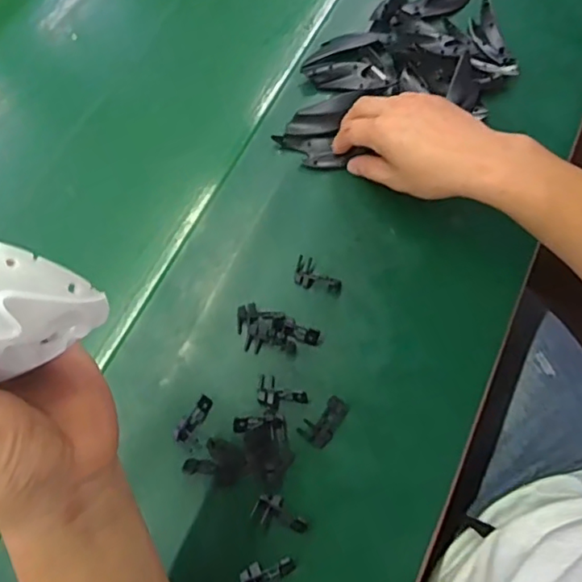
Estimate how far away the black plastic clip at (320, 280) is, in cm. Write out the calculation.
Edge pixels: (294, 272), (342, 285)
Actual size ≈ 4.7 cm
Size in pixels = √((342 − 294)² + (285 − 272)²) = 50 px
Focal length ≈ 570 px
Distance from the camera = focal length × actual size / size in pixels = 570 × 4.7 / 50 = 53.6 cm
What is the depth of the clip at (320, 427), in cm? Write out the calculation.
Edge pixels: (344, 401), (306, 441)
Actual size ≈ 4.7 cm
Size in pixels = √((344 − 306)² + (441 − 401)²) = 55 px
Distance from the camera = focal length × actual size / size in pixels = 570 × 4.7 / 55 = 48.7 cm
